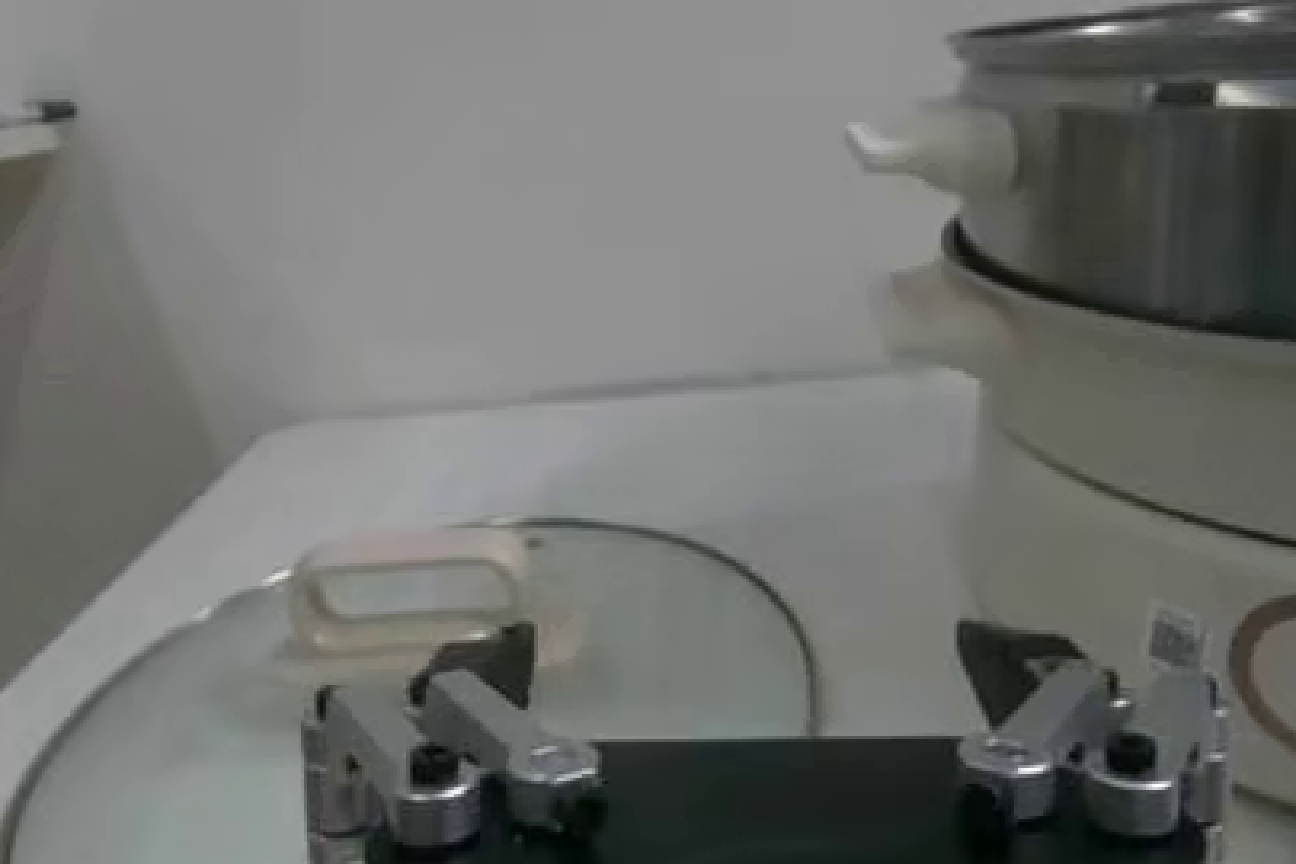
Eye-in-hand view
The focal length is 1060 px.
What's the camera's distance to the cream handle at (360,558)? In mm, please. 362
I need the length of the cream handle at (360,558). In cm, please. 9
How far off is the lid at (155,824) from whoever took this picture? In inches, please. 14
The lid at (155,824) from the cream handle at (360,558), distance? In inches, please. 4
